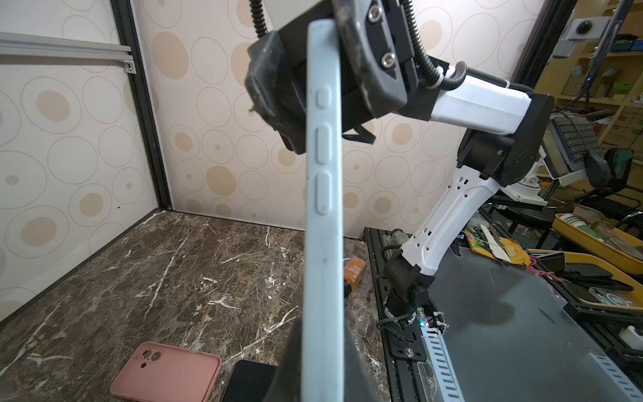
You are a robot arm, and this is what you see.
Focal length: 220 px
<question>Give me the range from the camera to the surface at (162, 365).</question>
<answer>0.381m</answer>
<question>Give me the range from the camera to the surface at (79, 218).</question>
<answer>0.555m</answer>
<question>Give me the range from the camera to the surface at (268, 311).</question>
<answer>0.491m</answer>
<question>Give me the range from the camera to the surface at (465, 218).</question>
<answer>0.394m</answer>
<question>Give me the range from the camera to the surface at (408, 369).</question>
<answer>0.422m</answer>
